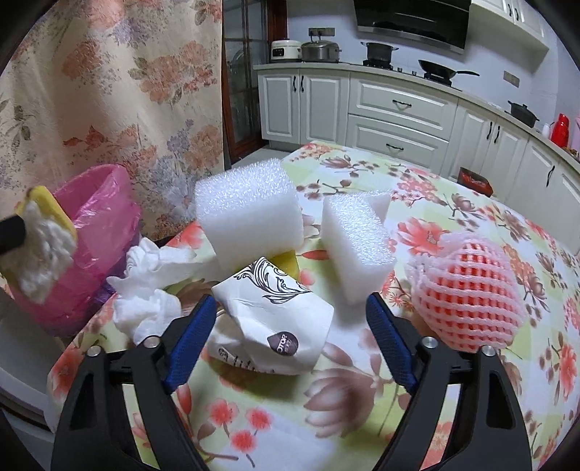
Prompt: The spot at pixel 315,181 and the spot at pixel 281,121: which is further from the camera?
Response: The farther one is the spot at pixel 281,121.

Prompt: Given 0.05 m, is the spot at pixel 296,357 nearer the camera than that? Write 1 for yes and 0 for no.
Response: 0

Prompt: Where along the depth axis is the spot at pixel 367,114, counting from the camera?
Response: The camera is 1.28 m from the spot at pixel 367,114.

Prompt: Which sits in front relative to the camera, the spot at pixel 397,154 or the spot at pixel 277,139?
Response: That would be the spot at pixel 397,154.

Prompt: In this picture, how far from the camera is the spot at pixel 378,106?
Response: The depth is 1.21 m.

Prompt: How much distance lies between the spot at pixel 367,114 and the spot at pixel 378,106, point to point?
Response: I'd say 0.10 m.

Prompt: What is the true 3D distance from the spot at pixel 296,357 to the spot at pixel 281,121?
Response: I get 1.85 m.

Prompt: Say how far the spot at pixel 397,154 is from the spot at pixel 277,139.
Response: Around 1.00 m, point to point.

